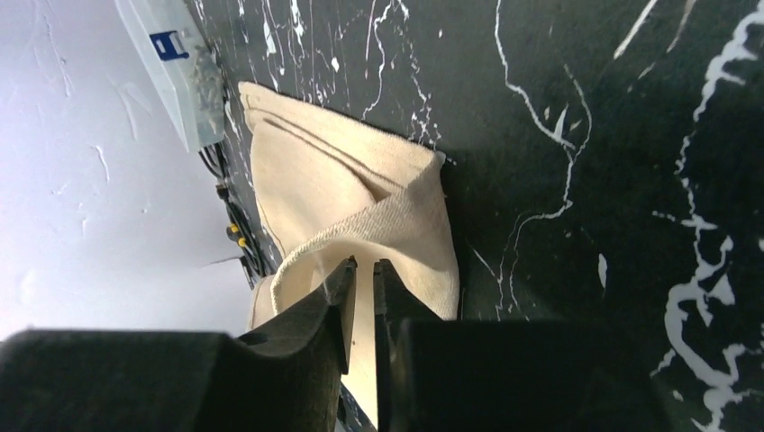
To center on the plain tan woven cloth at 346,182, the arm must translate left.
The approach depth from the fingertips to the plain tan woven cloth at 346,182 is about 7 centimeters.
